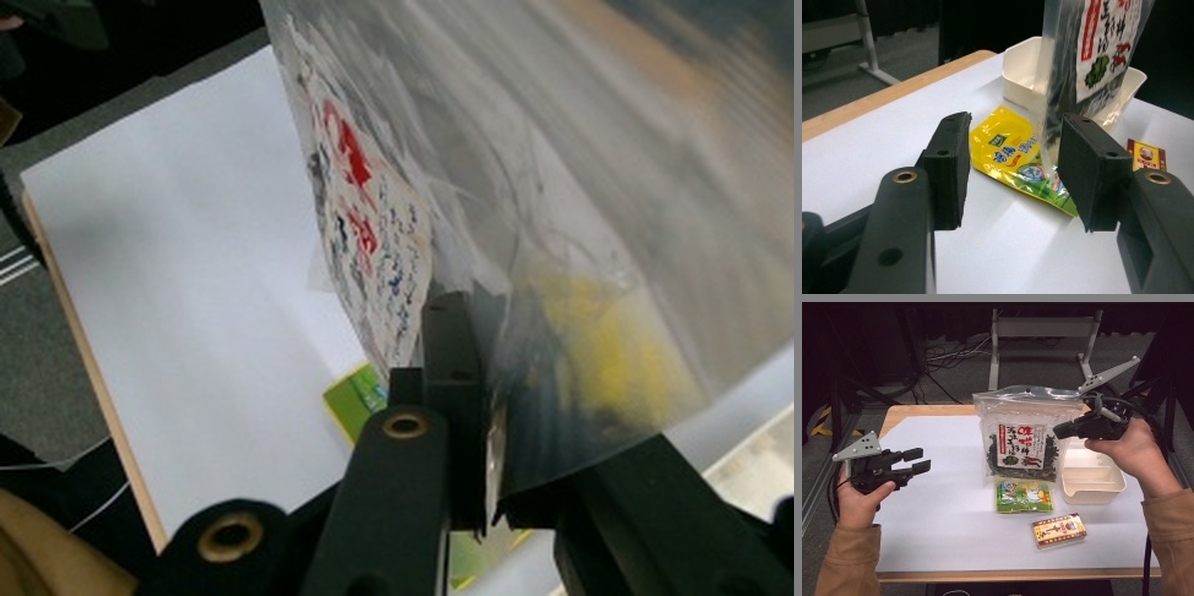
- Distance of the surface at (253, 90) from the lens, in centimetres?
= 53.4
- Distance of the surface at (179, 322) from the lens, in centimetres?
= 42.9
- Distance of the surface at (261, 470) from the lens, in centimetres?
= 36.7
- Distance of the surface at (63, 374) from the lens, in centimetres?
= 120.9
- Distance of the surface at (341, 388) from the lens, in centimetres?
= 36.3
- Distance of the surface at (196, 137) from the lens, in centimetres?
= 51.6
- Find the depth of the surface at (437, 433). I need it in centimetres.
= 6.9
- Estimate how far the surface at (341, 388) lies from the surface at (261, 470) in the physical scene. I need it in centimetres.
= 7.7
